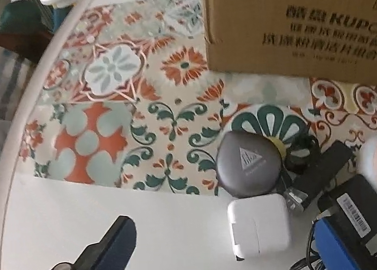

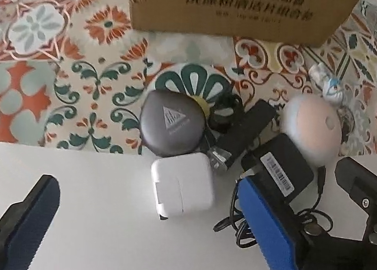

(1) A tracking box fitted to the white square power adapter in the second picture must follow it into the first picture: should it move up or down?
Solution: down
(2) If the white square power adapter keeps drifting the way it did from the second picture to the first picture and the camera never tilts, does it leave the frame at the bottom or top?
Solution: bottom
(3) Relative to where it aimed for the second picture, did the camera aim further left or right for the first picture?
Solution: left
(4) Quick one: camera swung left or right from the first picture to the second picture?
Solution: right
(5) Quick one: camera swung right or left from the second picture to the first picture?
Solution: left
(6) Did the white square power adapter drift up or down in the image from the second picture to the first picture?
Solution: down
